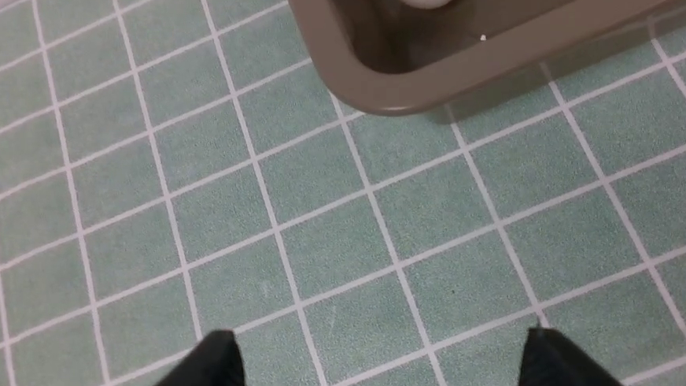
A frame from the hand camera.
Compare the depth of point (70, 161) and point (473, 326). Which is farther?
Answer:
point (70, 161)
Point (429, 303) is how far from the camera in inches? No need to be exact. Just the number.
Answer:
12
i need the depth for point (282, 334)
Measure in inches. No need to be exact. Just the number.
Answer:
12
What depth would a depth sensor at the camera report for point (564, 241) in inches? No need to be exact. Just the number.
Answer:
12
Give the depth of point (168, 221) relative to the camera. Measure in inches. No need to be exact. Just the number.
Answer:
14
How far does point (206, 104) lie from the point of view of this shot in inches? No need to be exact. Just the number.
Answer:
14
